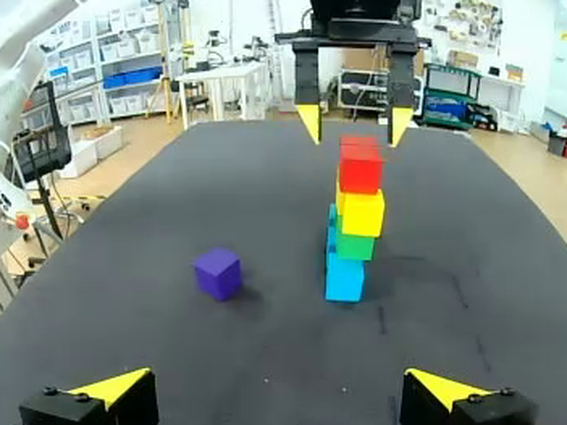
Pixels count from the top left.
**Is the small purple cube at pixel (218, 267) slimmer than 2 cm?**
no

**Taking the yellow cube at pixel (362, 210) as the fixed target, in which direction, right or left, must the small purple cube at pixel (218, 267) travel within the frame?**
right

